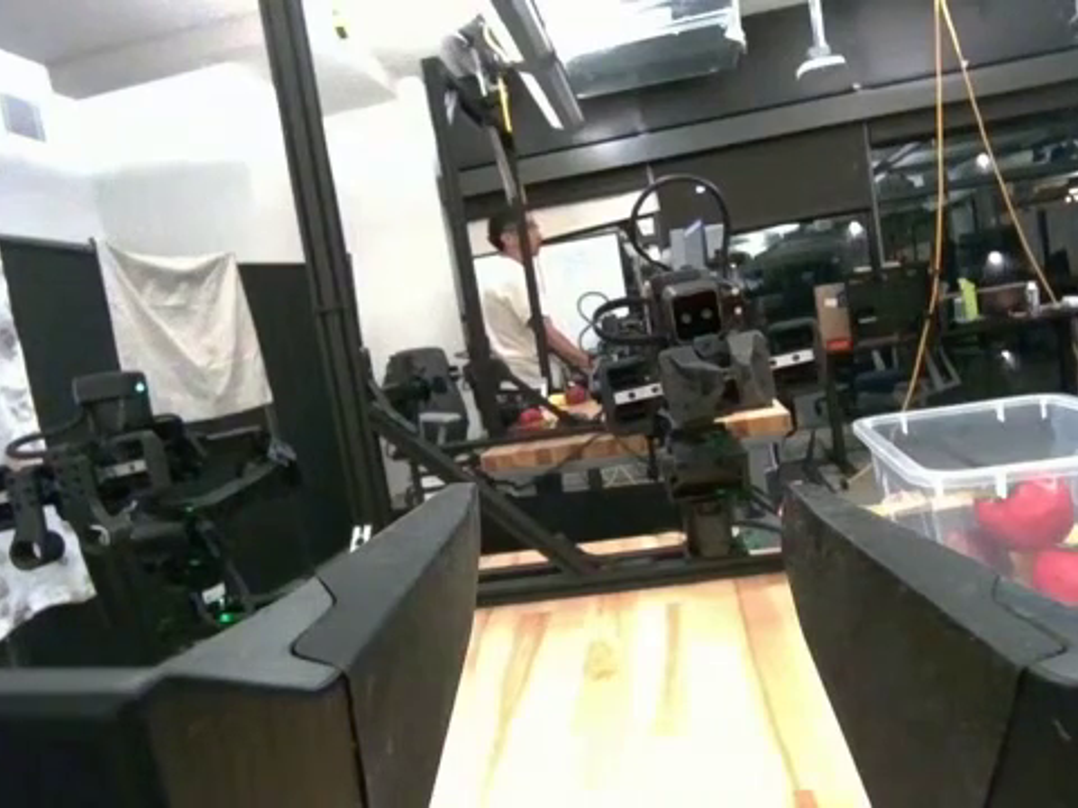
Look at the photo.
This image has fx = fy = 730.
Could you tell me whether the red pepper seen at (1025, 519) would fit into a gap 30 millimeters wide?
No

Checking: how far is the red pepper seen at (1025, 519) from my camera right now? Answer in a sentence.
The distance from the camera to the red pepper seen at (1025, 519) is 468 millimeters.

